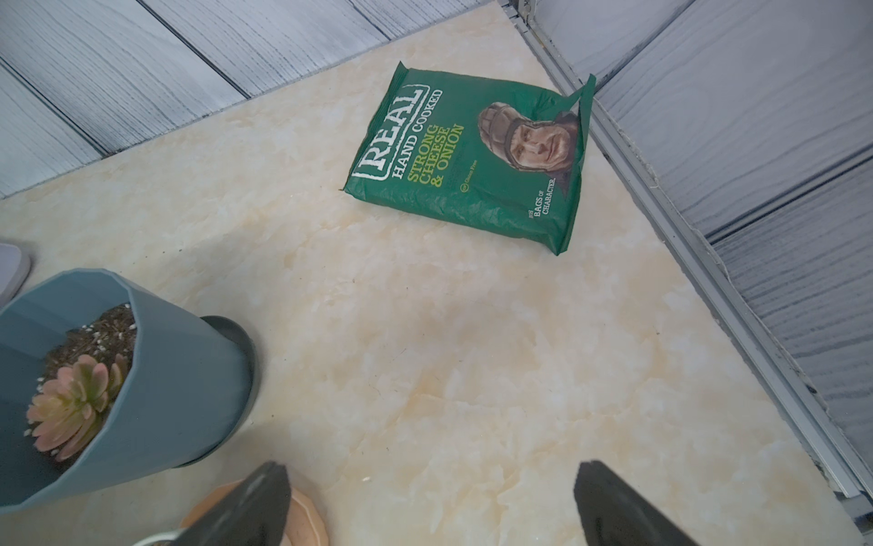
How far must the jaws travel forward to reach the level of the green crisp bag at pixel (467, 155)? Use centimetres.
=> 27.5
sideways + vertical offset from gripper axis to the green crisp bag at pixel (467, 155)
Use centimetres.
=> 3.3 right / 5.7 up
